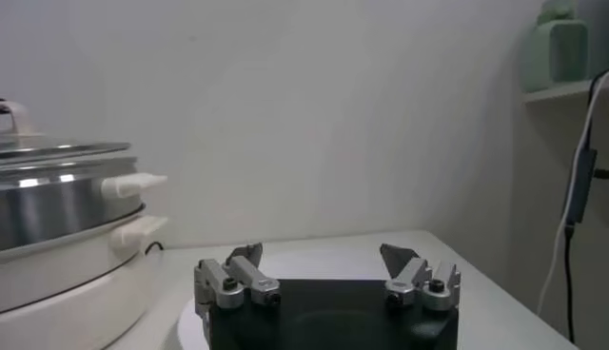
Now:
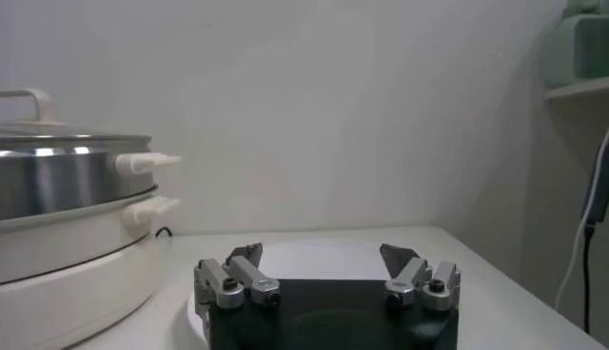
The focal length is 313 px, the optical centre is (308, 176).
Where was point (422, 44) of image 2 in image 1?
[404, 52]
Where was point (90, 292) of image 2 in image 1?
[80, 317]
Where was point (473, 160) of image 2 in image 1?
[458, 164]
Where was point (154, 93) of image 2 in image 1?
[141, 108]
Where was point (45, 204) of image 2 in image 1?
[31, 234]
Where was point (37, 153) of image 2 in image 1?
[21, 184]
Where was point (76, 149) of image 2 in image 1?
[61, 177]
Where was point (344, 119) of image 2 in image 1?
[331, 128]
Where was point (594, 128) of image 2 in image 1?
[572, 130]
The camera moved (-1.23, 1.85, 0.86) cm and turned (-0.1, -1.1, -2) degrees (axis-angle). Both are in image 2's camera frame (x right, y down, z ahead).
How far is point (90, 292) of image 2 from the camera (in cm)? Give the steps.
Same point in image 1: (80, 317)
Lens distortion: small
Corrected for the turn = (80, 317) rotated by (0.1, 1.1, 2) degrees = (85, 307)
Disparity in y = 307 - 292 = 15 px
Pixels from centre = 307 - 176 = 131 px
Depth = (focal length × move down - pixels from centre × move ahead) / disparity = (313 × 1.85 - 131 × 0.86) / 15 = (579.05 - 112.66) / 15 = 466.39 / 15 = 31.1 cm
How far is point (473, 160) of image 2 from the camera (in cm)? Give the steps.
Same point in image 1: (458, 164)
Lens distortion: small
Corrected for the turn = (458, 164) rotated by (0.1, 1.1, 2) degrees = (466, 169)
Disparity in y = 169 - 160 = 9 px, too small to triangulate
Depth by eye ≈ 65.9 cm
